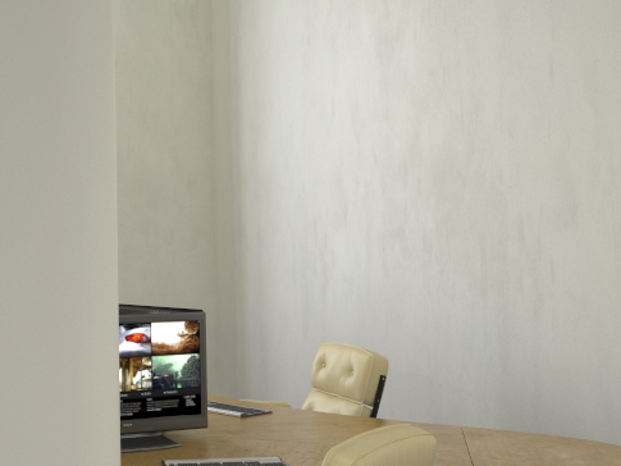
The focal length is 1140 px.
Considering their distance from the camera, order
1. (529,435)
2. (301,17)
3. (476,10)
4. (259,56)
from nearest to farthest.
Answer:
1. (529,435)
2. (476,10)
3. (301,17)
4. (259,56)

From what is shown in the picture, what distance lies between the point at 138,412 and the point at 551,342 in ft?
7.74

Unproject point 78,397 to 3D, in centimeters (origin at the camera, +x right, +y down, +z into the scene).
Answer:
(-40, 30, 202)

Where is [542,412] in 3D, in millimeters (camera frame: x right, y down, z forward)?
(1121, 903, 6406)

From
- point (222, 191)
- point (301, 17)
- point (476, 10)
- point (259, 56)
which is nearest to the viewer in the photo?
point (476, 10)

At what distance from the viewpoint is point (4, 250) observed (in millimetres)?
1926

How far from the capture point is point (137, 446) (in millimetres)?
4826

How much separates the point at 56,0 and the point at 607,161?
4.38m

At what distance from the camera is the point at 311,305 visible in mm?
8266

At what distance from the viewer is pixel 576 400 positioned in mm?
6201

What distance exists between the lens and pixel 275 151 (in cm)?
863

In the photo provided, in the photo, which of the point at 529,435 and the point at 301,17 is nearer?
the point at 529,435

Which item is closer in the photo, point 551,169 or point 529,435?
point 529,435

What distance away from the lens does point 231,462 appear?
4598 mm

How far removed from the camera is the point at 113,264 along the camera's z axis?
2142 mm

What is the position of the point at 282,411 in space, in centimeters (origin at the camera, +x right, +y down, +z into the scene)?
(-15, 89, 593)

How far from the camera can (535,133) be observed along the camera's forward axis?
6.36 metres

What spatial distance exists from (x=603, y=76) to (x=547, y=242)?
0.90 m

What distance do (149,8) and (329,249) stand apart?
2.64m

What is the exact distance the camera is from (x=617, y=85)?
5899 millimetres

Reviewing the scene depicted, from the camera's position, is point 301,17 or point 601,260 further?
point 301,17

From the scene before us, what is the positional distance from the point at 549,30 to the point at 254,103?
3.09 m

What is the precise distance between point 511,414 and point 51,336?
16.1 feet
